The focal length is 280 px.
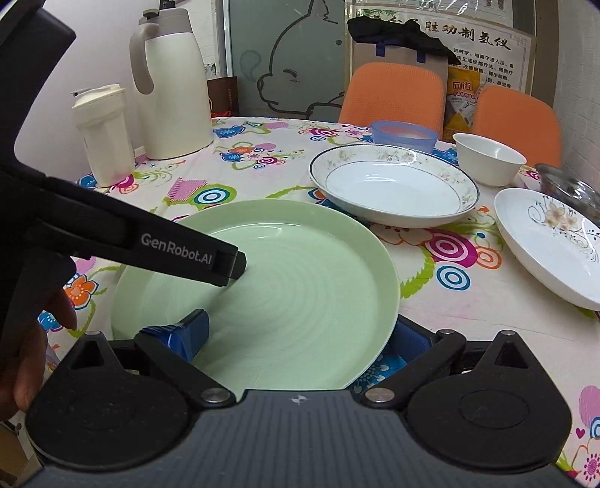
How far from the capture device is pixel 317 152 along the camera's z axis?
0.388 m

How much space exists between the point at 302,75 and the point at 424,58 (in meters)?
0.714

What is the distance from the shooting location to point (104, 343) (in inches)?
2.64

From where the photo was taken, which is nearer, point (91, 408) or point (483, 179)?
point (91, 408)

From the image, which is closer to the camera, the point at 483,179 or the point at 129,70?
the point at 483,179

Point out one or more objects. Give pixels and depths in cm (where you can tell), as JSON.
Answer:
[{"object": "pale green plate", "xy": [270, 277], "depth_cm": 16.8}, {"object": "cream thermos jug", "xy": [171, 89], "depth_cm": 33.8}, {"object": "white bowl", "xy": [490, 158], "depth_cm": 27.1}, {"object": "white flower-painted plate", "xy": [550, 240]}, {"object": "cream tumbler", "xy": [103, 130], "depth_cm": 28.5}, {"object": "glass bowl", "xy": [570, 191]}]

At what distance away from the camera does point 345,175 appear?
301 mm

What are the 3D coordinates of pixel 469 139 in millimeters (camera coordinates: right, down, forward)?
(253, -162, 346)

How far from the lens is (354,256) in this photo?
0.566ft

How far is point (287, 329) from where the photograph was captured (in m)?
0.140

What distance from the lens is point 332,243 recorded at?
0.185 metres

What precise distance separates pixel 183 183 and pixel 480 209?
0.349 meters

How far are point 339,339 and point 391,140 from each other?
0.949 ft

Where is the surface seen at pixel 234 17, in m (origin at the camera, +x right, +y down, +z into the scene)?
(-0.413, -1.396, 1.252)

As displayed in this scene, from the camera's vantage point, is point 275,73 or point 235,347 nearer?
point 235,347

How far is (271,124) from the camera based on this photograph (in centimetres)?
53.6

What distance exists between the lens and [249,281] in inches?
6.50

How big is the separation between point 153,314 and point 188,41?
15.98 inches
